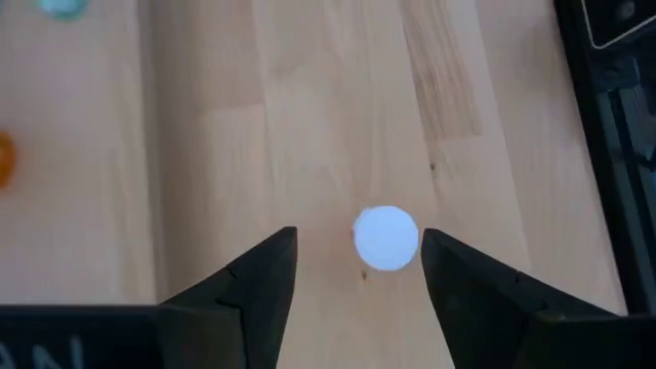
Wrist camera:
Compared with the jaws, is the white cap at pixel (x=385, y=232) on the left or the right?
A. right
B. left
A. right
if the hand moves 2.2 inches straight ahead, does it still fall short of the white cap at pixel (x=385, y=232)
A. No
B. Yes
A. No
